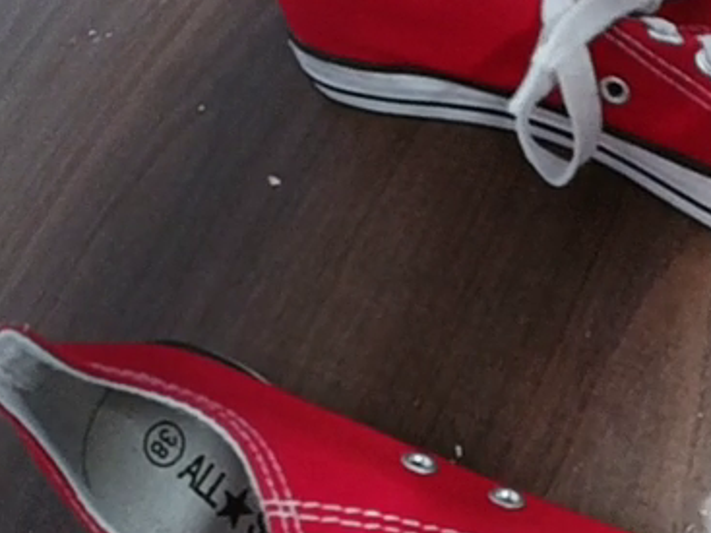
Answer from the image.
[INFO] the spot at pixel column 297, row 254 camera depth: 21.4 centimetres
[INFO] the spot at pixel column 107, row 235 camera depth: 23.9 centimetres
[INFO] the spot at pixel column 617, row 411 camera depth: 16.7 centimetres
[INFO] the spot at pixel column 407, row 161 camera depth: 21.8 centimetres
[INFO] the spot at pixel column 502, row 128 camera depth: 21.5 centimetres
[INFO] the spot at pixel column 279, row 278 camera depth: 21.2 centimetres
[INFO] dist the spot at pixel column 605, row 407 to the spot at pixel column 502, row 128: 10.0 centimetres
